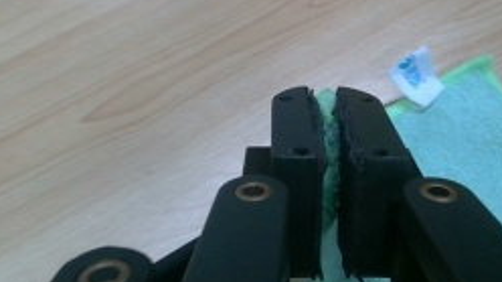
Suppose the image is cut down the middle and the two halves trade places. Would the part of the green terry cloth seen at (480,143) then sit in the right-hand half? Format: JSON
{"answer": "no"}
Would it be wrong to say the small white tag seen at (413,74) is in the right half of the picture? Format: JSON
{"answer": "no"}
Panning which way, right or left, would carry the small white tag seen at (413,74) out of view before it ever reaches the centre? Format: JSON
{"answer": "left"}
